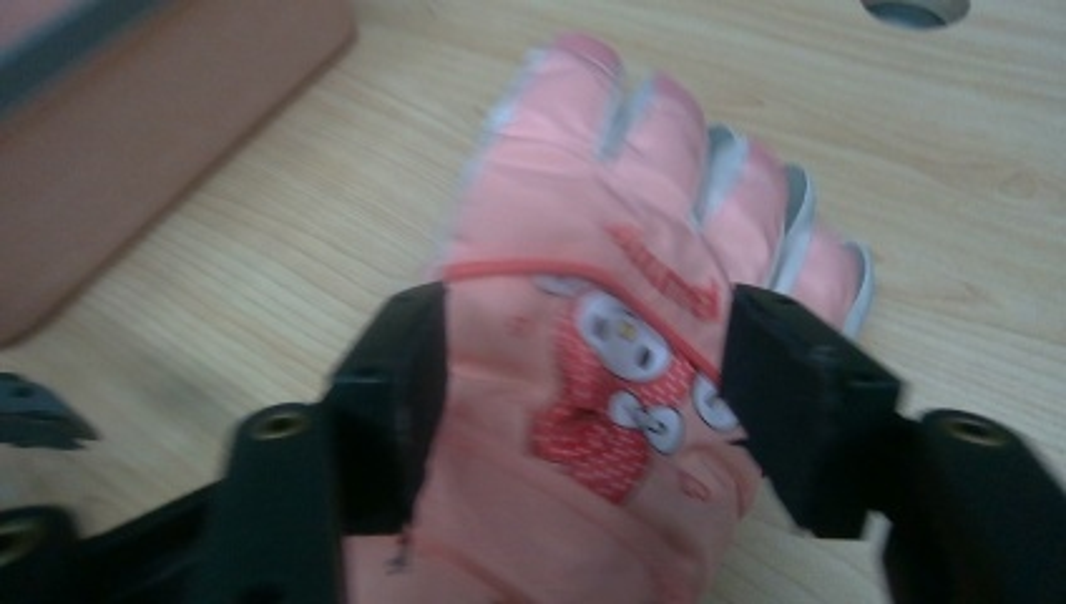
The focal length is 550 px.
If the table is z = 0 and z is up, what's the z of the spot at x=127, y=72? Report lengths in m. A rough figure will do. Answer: ~0.06 m
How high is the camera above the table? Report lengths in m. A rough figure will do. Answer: ~0.19 m
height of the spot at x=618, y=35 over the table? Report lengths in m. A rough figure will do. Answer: ~0.00 m
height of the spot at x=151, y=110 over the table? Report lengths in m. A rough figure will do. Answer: ~0.04 m
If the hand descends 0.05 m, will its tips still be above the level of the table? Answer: yep
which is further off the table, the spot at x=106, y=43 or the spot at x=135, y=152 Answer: the spot at x=106, y=43
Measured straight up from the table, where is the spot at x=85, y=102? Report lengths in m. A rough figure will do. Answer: ~0.06 m
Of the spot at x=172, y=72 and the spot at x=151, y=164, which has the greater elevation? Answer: the spot at x=172, y=72
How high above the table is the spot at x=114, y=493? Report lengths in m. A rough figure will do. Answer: ~0.00 m
